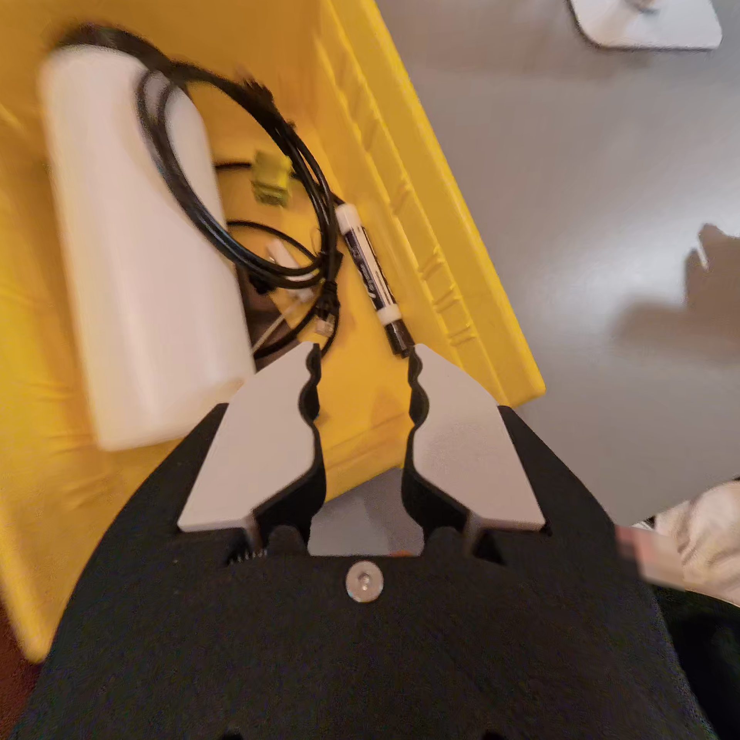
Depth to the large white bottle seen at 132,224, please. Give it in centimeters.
14.1 centimetres

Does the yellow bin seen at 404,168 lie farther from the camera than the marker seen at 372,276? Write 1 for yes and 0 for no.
0

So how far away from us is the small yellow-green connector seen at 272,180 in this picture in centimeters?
21.6 centimetres

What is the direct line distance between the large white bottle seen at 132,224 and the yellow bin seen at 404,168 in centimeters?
14.1 centimetres

